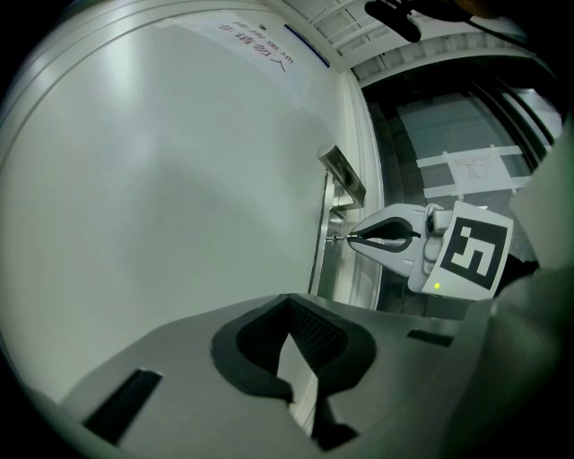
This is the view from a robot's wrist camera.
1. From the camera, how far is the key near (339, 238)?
23.4 centimeters
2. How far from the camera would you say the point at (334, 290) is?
22.5 centimeters
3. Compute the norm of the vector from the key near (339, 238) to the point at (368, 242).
6.2 centimeters
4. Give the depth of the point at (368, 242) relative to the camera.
17.5 centimeters
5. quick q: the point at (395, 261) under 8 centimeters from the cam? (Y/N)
N
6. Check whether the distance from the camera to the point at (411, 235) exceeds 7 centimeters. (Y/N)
Y
